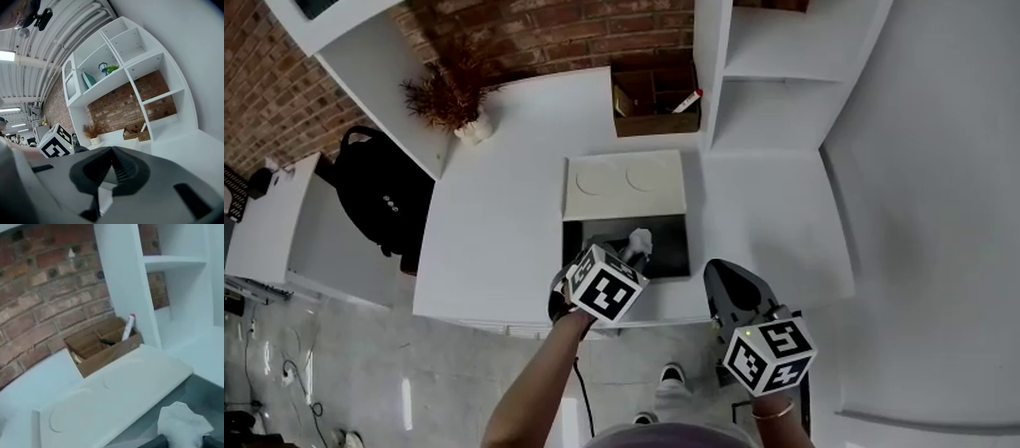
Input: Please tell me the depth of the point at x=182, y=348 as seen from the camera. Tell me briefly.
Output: Depth: 0.356 metres.
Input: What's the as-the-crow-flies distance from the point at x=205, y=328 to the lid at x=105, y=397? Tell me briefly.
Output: Close to 0.442 metres.
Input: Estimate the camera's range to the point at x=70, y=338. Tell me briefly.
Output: 0.441 metres or so.
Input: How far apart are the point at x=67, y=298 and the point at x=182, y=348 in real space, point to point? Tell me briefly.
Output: Roughly 0.447 metres.
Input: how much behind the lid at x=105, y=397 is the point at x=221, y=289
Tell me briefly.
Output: Approximately 0.241 metres.
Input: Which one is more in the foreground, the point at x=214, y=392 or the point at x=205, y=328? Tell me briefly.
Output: The point at x=214, y=392, I think.
